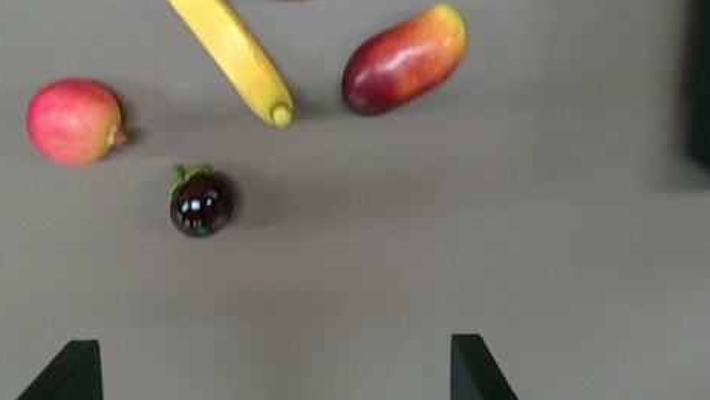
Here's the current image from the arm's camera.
The dark fruit at [201, 195] has a depth from the camera of 53.2 centimeters.
From where the picture was taken, the banana is about 50.4 centimeters away.
The dark fruit at [201, 195] is roughly 5.6 centimeters across.
A grasp on the red round fruit at [72, 115] requires a jaw opening of about 7.8 centimeters.
